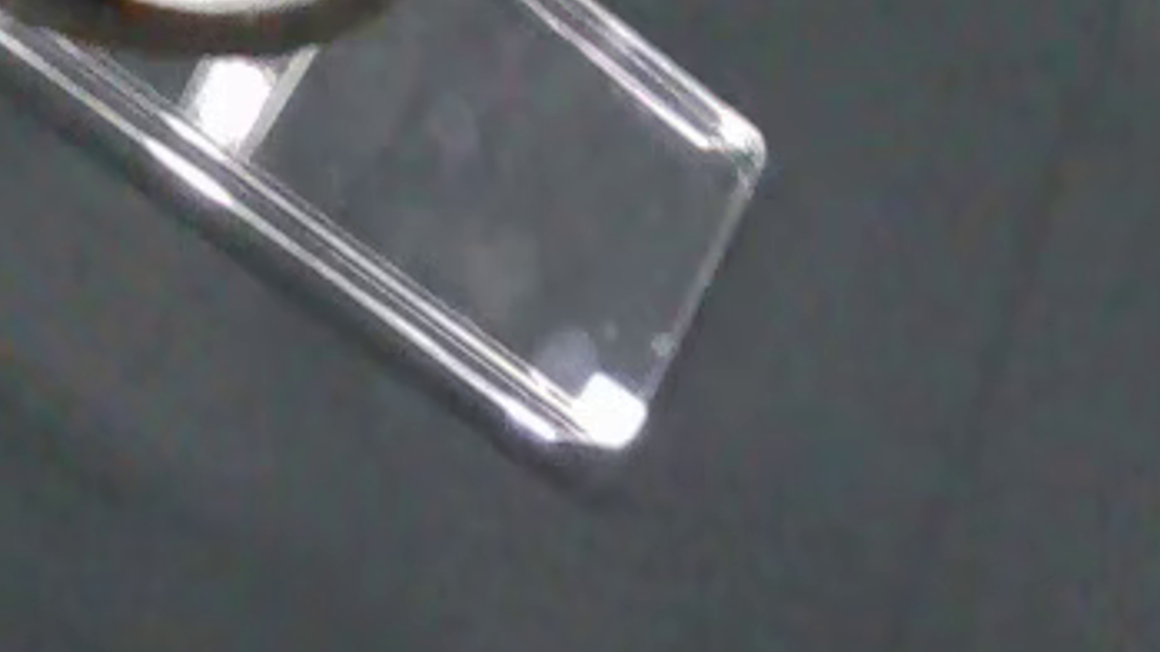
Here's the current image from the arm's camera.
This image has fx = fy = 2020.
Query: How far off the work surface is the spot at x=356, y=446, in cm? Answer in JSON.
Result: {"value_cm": 0.0}
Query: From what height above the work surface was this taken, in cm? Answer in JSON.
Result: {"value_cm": 31.6}
